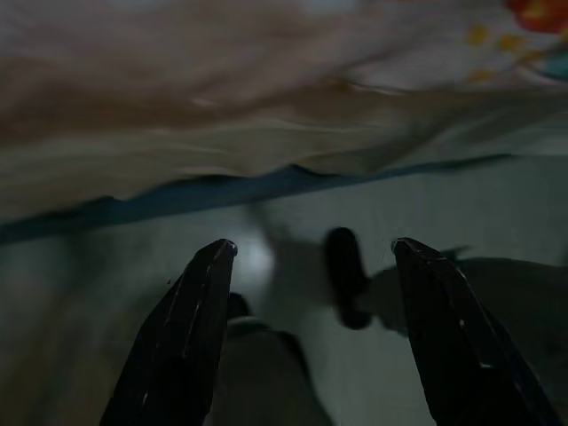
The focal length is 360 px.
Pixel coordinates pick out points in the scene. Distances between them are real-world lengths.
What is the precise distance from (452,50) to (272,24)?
0.310 ft

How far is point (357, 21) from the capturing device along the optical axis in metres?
0.148

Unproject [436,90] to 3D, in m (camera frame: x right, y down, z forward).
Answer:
(0.091, -0.074, 0.217)

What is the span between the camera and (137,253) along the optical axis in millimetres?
606

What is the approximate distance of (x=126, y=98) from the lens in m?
0.164

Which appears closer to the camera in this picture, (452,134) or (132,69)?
(132,69)

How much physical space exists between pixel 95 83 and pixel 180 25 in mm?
46

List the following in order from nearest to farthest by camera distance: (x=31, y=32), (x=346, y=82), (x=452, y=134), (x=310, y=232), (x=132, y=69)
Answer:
(x=31, y=32) → (x=132, y=69) → (x=346, y=82) → (x=452, y=134) → (x=310, y=232)

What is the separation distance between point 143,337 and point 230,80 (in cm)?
12.6

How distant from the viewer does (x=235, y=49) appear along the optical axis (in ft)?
0.476

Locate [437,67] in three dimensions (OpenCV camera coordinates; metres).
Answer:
(0.081, -0.077, 0.189)

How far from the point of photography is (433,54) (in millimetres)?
178

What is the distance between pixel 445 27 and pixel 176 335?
17.0cm

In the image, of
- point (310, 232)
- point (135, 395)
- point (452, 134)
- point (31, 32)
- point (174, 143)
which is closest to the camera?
point (135, 395)

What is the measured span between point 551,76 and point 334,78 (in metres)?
0.145

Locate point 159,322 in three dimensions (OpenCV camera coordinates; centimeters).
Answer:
(-2.6, 2.3, 7.7)

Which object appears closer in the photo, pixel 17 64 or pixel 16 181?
pixel 17 64

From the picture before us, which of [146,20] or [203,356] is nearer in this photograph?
[203,356]

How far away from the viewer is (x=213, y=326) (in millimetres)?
89

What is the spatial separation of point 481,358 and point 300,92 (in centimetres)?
16.0

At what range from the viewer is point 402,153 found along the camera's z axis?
0.386m

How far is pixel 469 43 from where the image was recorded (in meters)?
0.175

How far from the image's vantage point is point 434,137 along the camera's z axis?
0.351 m
